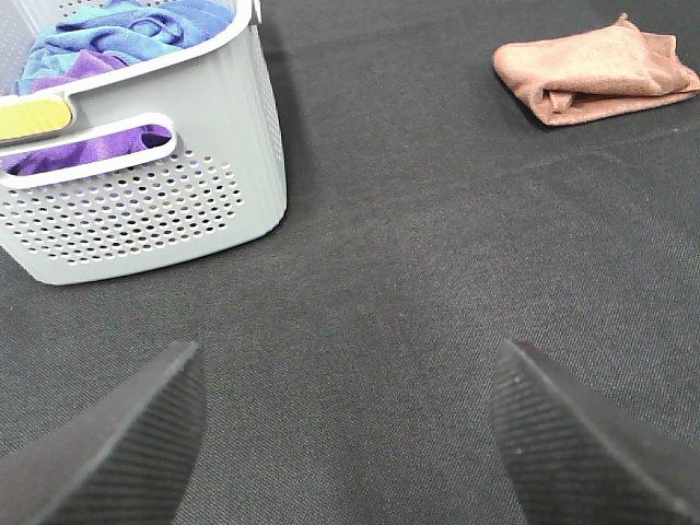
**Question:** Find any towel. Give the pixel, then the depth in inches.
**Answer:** x=595, y=69, 21.4 inches

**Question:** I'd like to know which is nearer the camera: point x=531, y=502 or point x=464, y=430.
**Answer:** Point x=531, y=502

